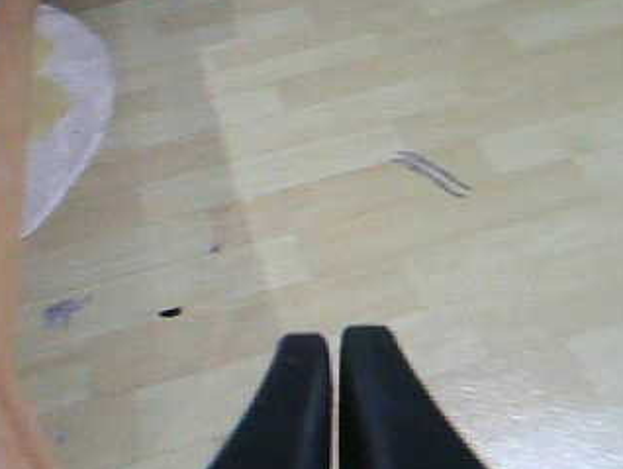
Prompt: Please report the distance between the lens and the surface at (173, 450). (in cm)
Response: 130.0 centimetres

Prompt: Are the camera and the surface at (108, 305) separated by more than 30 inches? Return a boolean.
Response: True

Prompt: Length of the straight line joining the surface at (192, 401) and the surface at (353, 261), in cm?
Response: 34.4 centimetres

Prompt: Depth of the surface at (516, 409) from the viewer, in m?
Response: 1.275 metres

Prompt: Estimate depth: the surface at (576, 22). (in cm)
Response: 201.4 centimetres

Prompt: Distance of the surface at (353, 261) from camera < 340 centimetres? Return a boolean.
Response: True

